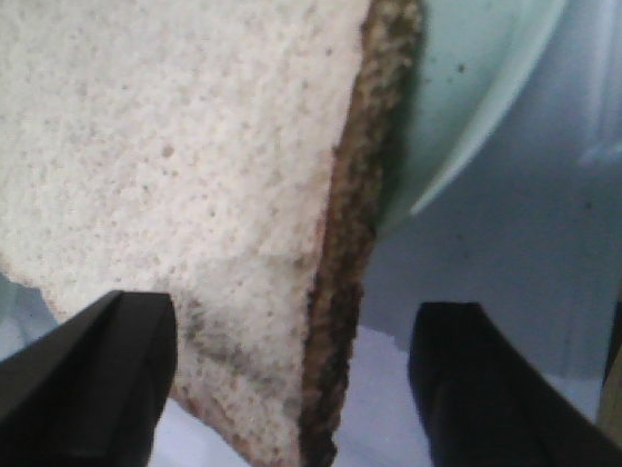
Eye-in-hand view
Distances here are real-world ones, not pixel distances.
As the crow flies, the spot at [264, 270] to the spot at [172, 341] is 25 mm.
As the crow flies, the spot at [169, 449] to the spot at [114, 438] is 184 mm.
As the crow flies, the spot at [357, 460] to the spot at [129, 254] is 95 mm.
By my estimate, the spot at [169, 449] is 243 mm from the camera.
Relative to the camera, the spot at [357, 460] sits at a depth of 173 mm.
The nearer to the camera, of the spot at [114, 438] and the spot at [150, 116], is the spot at [114, 438].
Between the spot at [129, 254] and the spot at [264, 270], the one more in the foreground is the spot at [264, 270].
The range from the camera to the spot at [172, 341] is 114 mm.
